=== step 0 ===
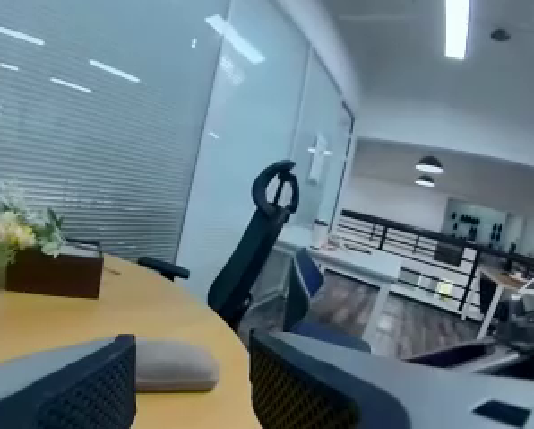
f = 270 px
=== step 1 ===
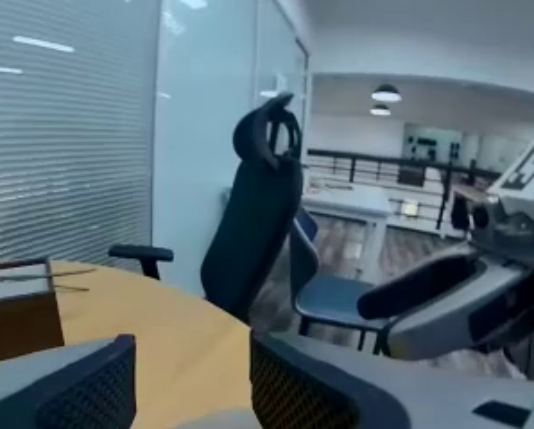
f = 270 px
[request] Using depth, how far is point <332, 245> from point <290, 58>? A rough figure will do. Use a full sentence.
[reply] The actual distance between point <332, 245> and point <290, 58> is close to 2082 mm.
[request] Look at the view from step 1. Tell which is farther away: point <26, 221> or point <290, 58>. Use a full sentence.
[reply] Between point <26, 221> and point <290, 58>, the more distant from the lens is point <290, 58>.
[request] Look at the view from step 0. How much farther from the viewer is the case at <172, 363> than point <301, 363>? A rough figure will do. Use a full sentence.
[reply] The distance from the camera to the case at <172, 363> exceeds that to point <301, 363> by 255 mm.
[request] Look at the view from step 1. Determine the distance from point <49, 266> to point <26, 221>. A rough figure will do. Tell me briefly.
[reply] Point <49, 266> and point <26, 221> are 443 mm apart.
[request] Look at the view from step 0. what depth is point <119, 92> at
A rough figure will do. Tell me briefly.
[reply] Point <119, 92> is at a depth of 879 mm.
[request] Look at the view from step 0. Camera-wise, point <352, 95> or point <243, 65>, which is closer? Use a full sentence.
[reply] Out of point <352, 95> and point <243, 65>, closest to the camera is point <243, 65>.
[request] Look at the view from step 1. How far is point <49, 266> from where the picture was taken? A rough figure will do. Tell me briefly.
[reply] The camera is separated from point <49, 266> by 328 mm.
